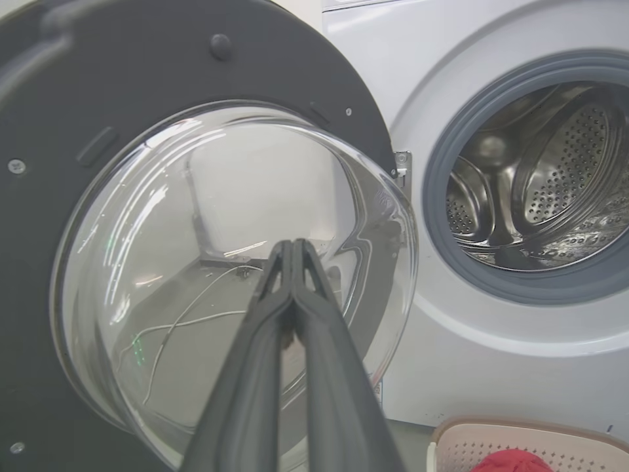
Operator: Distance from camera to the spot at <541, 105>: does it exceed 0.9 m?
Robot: No
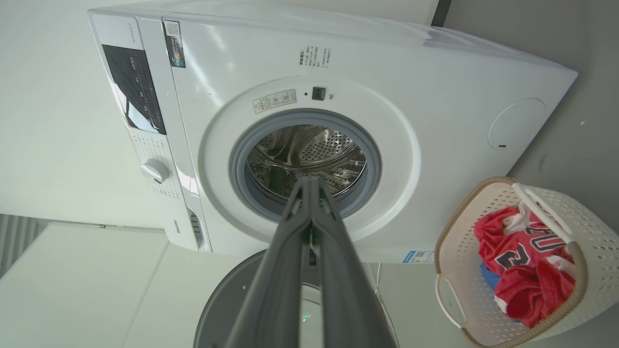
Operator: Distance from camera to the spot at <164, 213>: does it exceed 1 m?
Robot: No
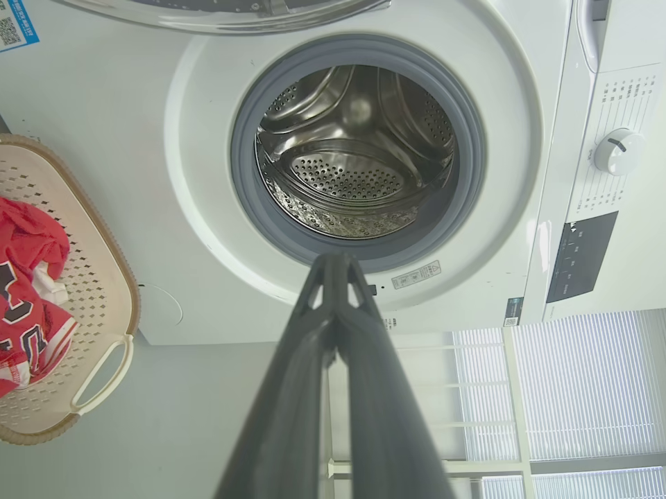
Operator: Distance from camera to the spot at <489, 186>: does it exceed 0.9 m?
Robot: No
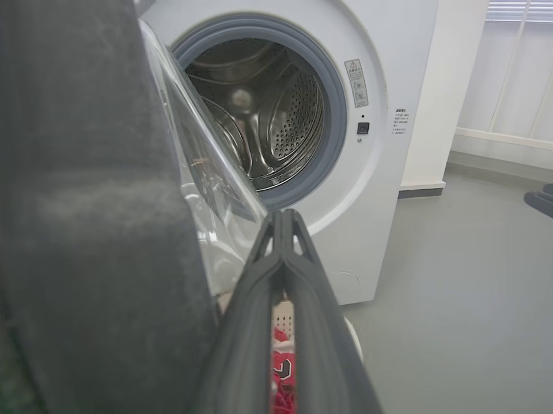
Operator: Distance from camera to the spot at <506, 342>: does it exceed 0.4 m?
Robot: Yes
